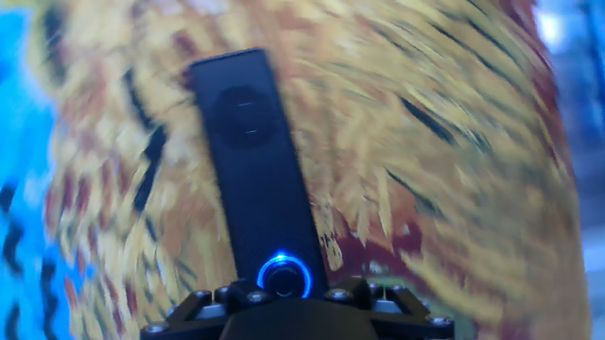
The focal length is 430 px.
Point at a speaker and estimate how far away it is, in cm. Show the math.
Pixel: (276, 246)
Opposite edges: (220, 189), (298, 169)
Span in the image = √((298 − 220)² + (189 − 169)²) = 81 px
Physical span ≈ 5.4 cm
Depth = focal length × physical span / span in the image = 430 × 5.4 / 81 = 28.7 cm
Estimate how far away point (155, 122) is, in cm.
32.6
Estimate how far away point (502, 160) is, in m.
0.36
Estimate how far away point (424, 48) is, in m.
0.36
